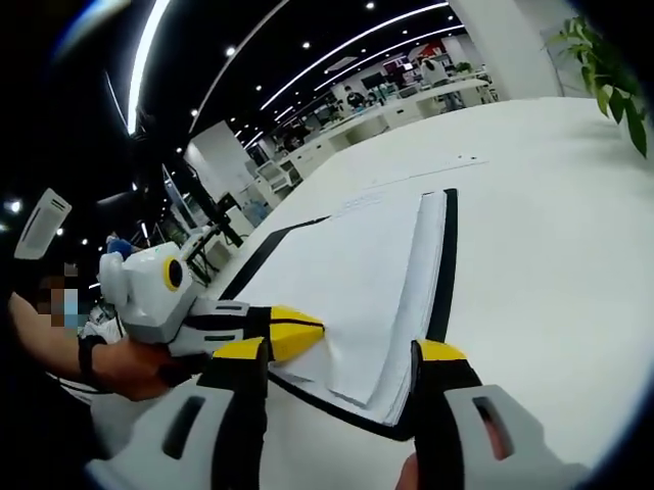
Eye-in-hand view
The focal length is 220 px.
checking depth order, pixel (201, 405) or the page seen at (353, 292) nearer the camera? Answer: pixel (201, 405)
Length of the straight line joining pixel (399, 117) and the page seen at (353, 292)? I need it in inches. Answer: 88.7
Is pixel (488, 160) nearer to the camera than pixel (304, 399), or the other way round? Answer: pixel (304, 399)
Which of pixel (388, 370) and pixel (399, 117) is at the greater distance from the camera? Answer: pixel (399, 117)
